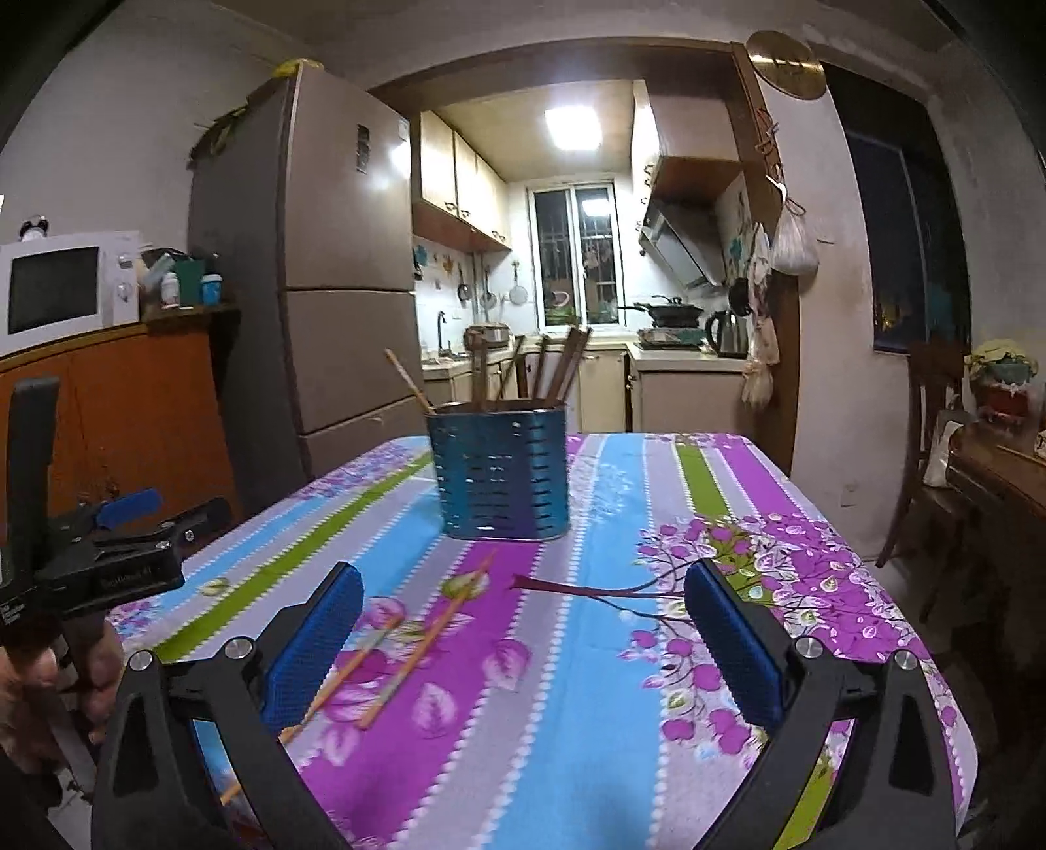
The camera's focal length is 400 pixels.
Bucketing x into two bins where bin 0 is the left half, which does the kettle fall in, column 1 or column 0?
column 1
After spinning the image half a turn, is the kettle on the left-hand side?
yes
